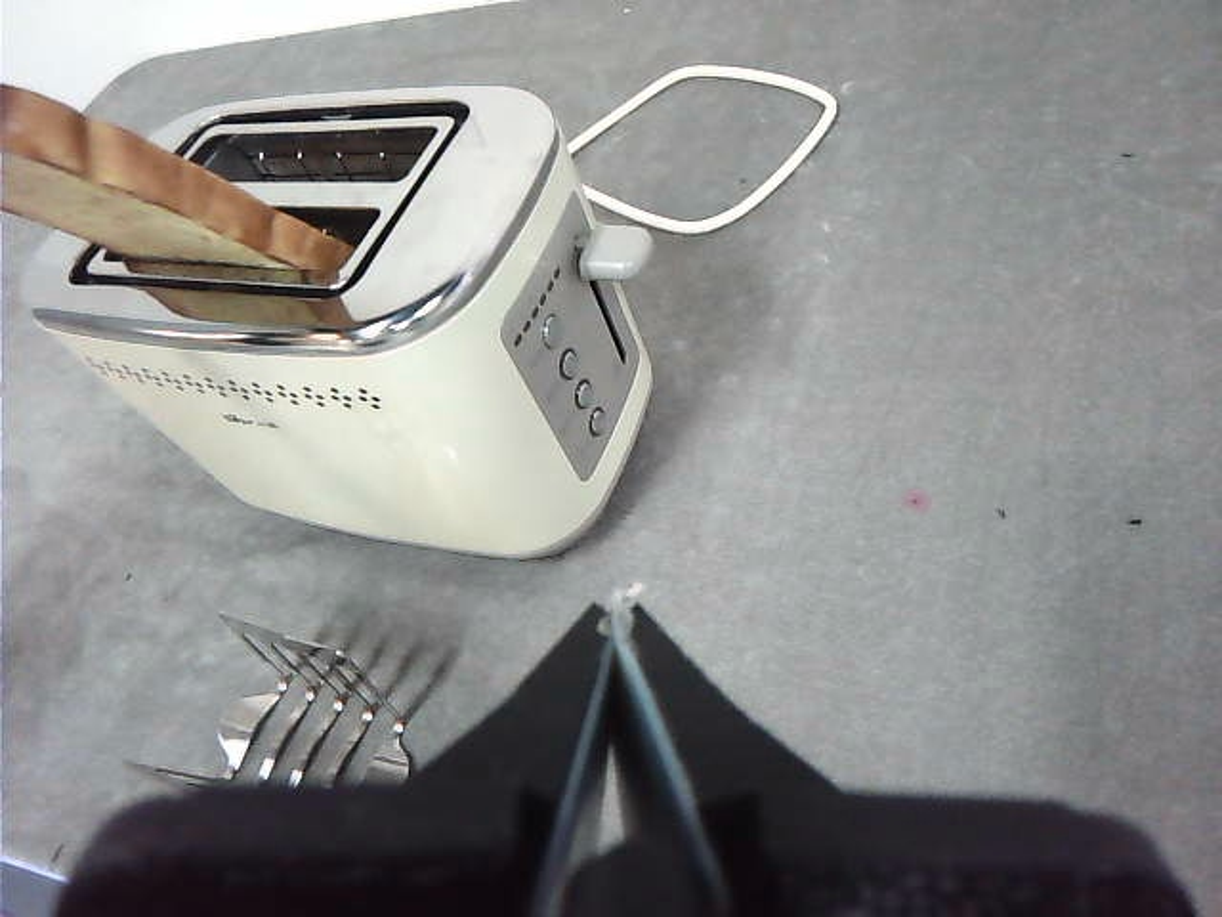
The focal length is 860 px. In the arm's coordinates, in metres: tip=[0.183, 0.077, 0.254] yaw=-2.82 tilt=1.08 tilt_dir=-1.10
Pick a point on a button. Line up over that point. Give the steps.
Button: at (569, 363)
Spot straight below the gripper: below the picture
Error right in the picture: about -0.062 m
Error up in the picture: about 0.204 m
Picture right, in the arm's axes = (cos(yaw), sin(yaw)) = (cos(-2.82), sin(-2.82)) = (-0.949, -0.316)
Picture up, in the arm's axes = (-sin(yaw), cos(yaw)) = (0.316, -0.949)
Move = error right * picture right + error up * picture up = -0.062 * (-0.949, -0.316) + 0.204 * (0.316, -0.949) = (0.123, -0.174) m
New position = tip + move = (0.183, 0.077) + (0.123, -0.174) = (0.306, -0.097) m
Distance to move = sqrt(0.123^2 + (-0.174)^2) = 0.213 m
Lined up before moving (within 0.02 m)? 0.213 >= 0.02, so no
